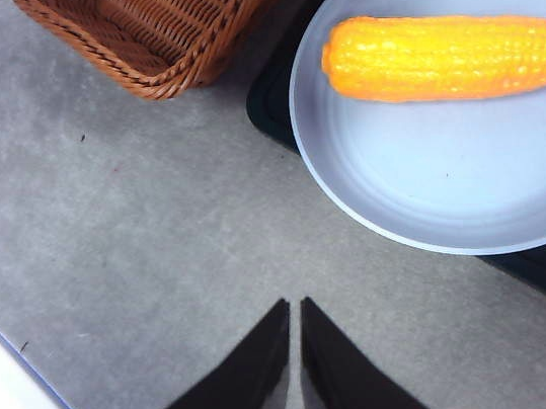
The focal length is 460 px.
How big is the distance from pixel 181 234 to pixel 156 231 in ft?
0.067

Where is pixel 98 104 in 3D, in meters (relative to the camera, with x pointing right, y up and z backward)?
(-0.138, 0.080, -0.371)

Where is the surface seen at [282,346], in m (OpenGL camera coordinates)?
(0.002, -0.030, -0.095)

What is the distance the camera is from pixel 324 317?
0.352 ft

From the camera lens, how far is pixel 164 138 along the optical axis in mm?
342

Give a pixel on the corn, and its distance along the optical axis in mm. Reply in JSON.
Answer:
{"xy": [456, 57], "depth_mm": 244}

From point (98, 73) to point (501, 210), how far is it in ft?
1.042

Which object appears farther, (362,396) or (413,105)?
(413,105)

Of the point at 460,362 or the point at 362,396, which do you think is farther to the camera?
the point at 460,362

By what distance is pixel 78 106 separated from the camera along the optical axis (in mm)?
378

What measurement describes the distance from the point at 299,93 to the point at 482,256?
0.475 feet

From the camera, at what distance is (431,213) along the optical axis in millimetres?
262

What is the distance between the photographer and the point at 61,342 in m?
0.329

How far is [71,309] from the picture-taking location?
333 mm

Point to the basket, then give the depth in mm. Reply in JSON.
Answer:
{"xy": [154, 21], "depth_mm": 359}

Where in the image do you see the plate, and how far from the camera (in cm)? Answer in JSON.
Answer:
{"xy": [447, 198], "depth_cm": 26.3}

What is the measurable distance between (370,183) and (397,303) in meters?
0.073

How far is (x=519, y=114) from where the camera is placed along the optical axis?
0.854 feet

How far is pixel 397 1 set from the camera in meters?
0.297

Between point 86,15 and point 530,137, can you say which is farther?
point 86,15
